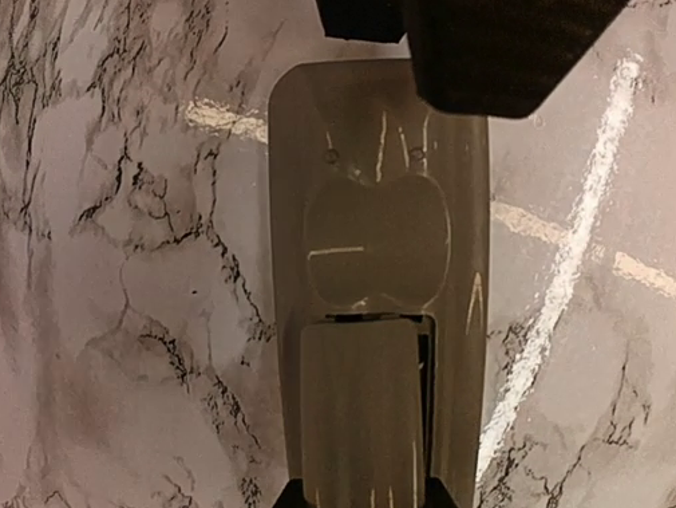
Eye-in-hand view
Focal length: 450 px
By my estimate, point 458,240 is nine centimetres from the camera.
Relative to the camera, point 276,43 sits at a depth of eleven centimetres.
Of the two, point 12,103 and point 301,228, the farther is point 12,103.
Along the camera's viewing axis, point 528,142 is ten centimetres out.
The distance between the lens and point 615,485 is eleven centimetres.
